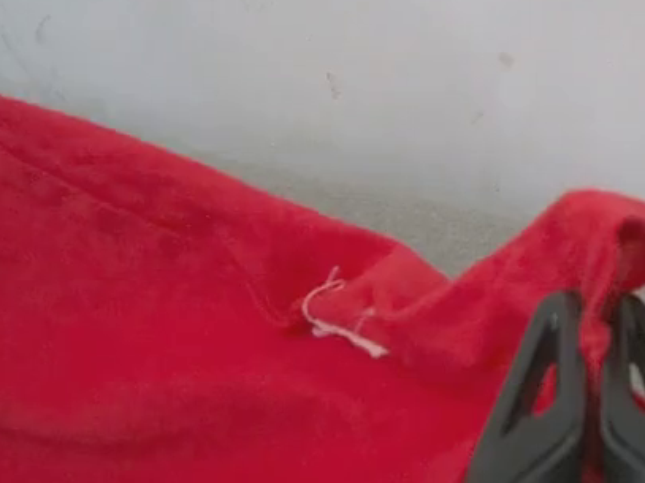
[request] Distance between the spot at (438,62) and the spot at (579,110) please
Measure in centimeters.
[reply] 9.9
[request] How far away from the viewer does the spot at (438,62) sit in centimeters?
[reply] 52.3
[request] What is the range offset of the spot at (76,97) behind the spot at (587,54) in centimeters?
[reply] 23.6
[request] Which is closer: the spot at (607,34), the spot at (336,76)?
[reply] spot at (607,34)
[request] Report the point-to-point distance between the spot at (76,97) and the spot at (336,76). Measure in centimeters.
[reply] 23.3
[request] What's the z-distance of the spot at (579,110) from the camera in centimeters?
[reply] 49.5
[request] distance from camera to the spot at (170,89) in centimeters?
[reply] 65.1
